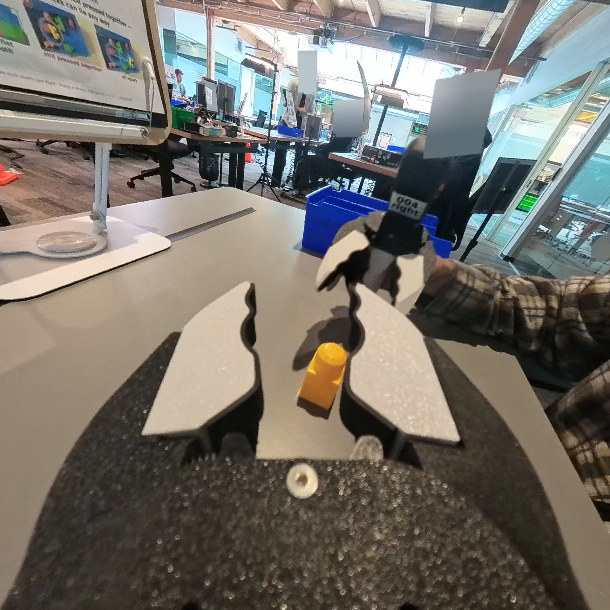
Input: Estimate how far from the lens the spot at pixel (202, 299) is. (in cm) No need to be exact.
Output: 33 centimetres
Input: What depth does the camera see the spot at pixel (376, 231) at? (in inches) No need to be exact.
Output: 11 inches
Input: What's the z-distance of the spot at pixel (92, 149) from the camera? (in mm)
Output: 3370 millimetres
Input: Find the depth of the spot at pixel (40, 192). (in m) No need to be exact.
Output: 2.21 metres
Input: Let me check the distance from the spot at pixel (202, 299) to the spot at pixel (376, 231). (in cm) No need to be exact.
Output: 23 centimetres
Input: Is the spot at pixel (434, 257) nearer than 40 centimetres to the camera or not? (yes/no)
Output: yes
